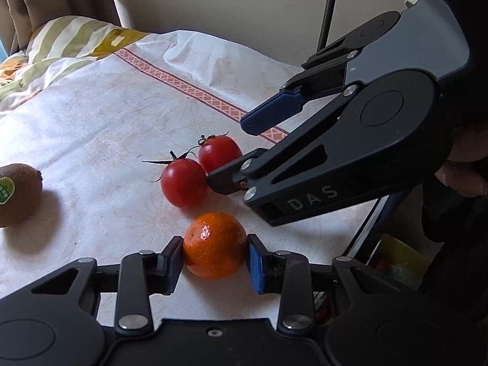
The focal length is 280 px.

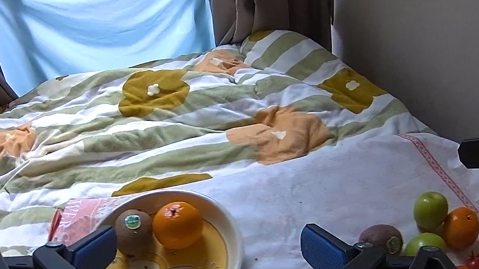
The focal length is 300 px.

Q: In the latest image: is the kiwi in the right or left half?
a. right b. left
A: a.
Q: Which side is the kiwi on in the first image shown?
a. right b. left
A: b.
